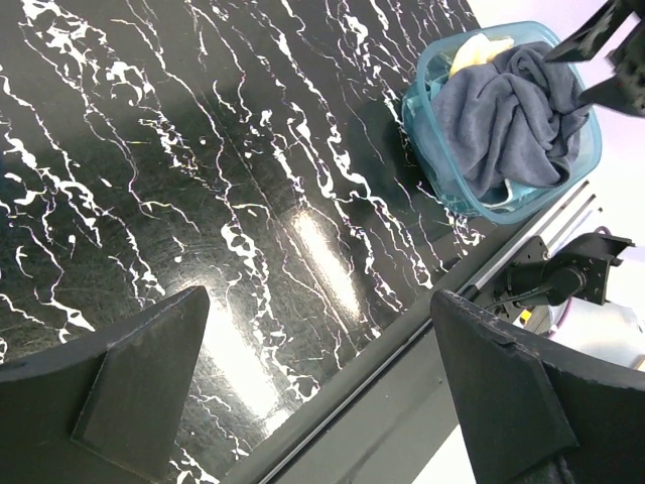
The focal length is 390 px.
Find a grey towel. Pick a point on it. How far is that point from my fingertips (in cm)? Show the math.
Where the fingertips would meet: at (318, 296), depth ~ 14.9 cm
Grey towel: at (511, 118), depth ~ 51.1 cm
Forward = object depth - fingertip depth = 51.1 - 14.9 = 36.2 cm
Right of the fingertips ~ 24.8 cm
Down from the fingertips ~ -18.6 cm
Total distance = sqrt(forward**2 + right**2 + down**2) = sqrt(36.2**2 + 24.8**2 + (-18.6)**2) = 47.7 cm
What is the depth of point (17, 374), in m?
0.062
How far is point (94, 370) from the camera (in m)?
0.077
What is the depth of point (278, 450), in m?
0.393
